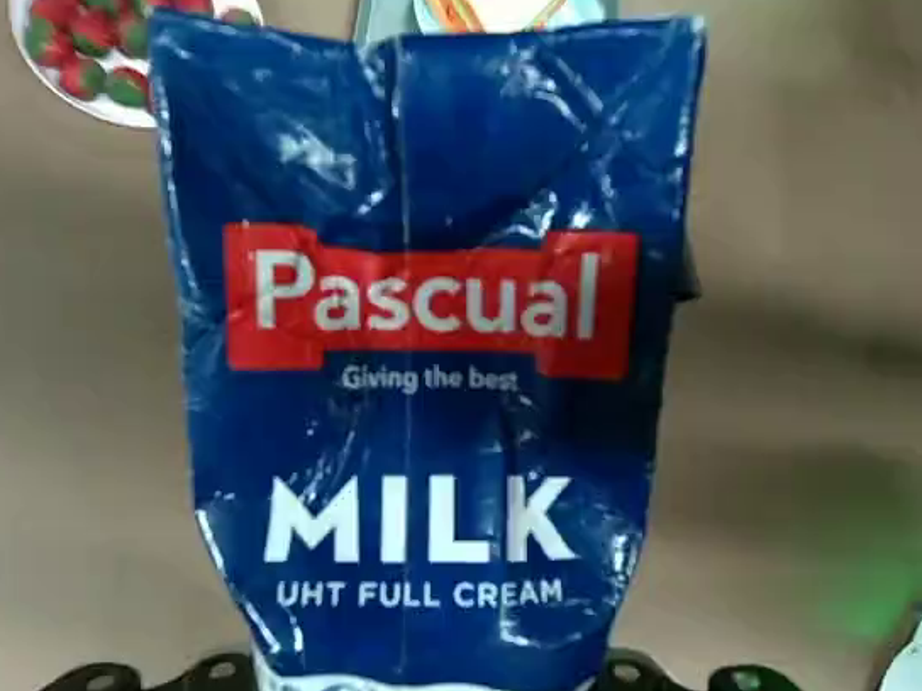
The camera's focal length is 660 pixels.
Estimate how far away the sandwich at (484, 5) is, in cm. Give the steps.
Actual span ~ 13.0 cm
Edges: (429, 5), (561, 5)
Span in pixels = 561 - 429 = 132 px
Distance = focal length * actual span / span in pixels = 660 * 13.0 / 132 = 65.0 cm
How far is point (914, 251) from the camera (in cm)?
71.9
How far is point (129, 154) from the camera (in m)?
0.522
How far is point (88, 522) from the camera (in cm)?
46.5
